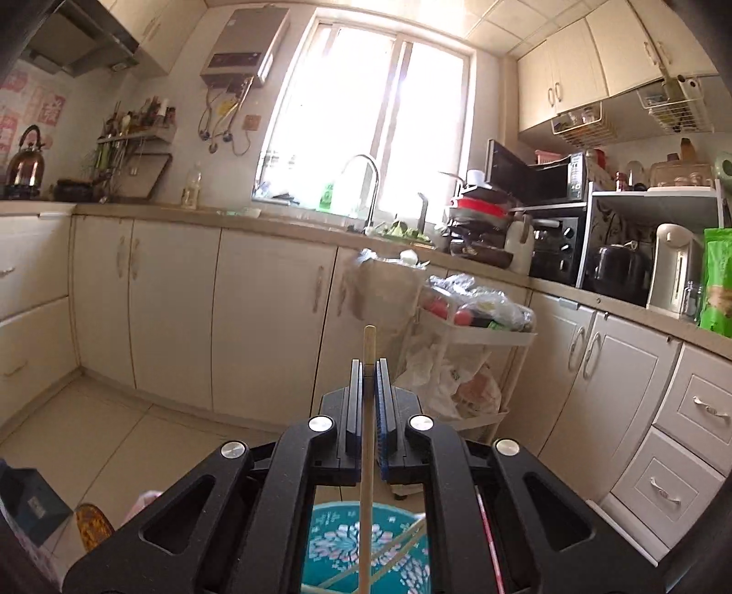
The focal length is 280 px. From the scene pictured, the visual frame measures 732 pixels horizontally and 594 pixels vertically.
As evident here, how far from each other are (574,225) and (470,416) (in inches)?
34.04

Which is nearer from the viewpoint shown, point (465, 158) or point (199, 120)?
point (199, 120)

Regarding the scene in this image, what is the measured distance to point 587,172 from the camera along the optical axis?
856 mm

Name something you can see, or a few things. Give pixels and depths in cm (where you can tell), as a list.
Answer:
- trolley (476,329): 65.1 cm
- wooden chopstick (366,457)
- blue perforated basket (333,539)

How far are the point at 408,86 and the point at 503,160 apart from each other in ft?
2.479

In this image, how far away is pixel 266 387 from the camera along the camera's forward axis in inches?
35.26

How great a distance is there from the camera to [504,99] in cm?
125.9

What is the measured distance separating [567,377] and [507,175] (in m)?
0.996

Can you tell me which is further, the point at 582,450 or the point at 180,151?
the point at 180,151

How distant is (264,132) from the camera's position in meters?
1.194

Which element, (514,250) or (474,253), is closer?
(474,253)

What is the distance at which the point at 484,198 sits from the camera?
1141 millimetres

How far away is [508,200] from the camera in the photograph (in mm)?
1182

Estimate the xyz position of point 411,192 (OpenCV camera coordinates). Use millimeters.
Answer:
(253, -566, 1440)

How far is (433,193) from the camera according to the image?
57.15 inches

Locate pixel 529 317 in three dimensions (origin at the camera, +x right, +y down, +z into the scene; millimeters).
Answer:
(497, 62, 746)

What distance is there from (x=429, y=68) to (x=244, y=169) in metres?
1.318

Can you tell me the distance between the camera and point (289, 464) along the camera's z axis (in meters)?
0.063
